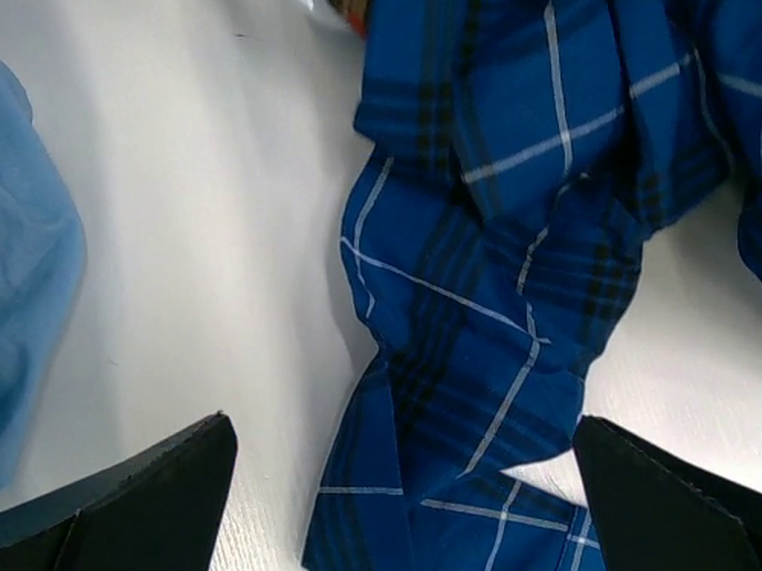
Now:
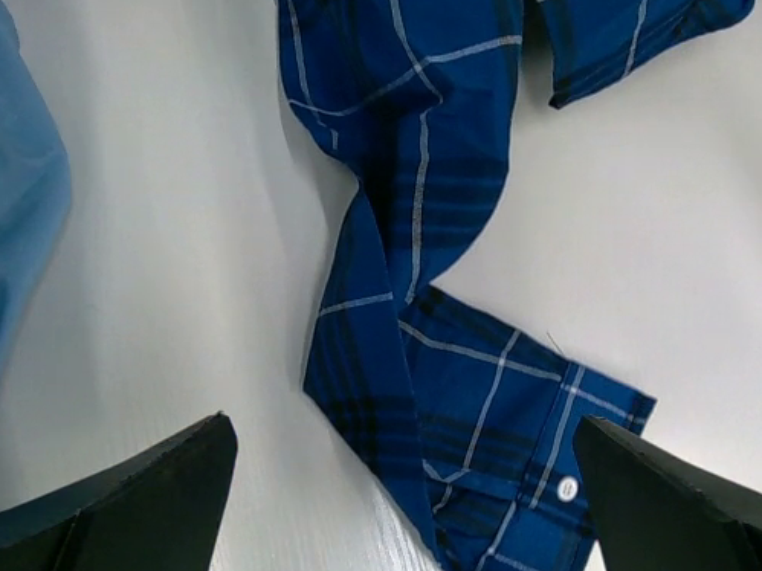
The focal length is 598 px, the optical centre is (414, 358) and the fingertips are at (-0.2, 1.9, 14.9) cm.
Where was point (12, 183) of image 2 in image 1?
[30, 250]
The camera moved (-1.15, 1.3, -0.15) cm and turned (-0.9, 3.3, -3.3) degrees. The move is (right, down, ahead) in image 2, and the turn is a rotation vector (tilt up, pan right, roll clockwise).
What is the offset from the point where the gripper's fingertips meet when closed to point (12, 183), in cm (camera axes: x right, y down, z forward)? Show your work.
Same point in image 1: (30, 250)
Lens distortion: small
Without the rotation = (30, 250) rotated by (0.9, -3.3, 3.3) degrees = (-14, 212)
Disparity in y = 212 - 183 = 29 px
Pixels from centre = 212 - 358 = -146 px
Depth = (focal length · move down - pixels from centre · move ahead) / disparity = (598 · 1.3 - (-146) · (-0.15)) / 29 = (777.4 - 21.9) / 29 = 755.5 / 29 = 26.1 cm
Right of the camera ≈ -17.8 cm
Down from the camera ≈ -7.7 cm
Offset = (right, down, depth) - fingertips = (-17.8, -7.7, 26.1) - (-0.2, 1.9, 14.9) = (-17.6, -9.6, 11.2) cm
If I closed now, would that point be between the fingertips? no
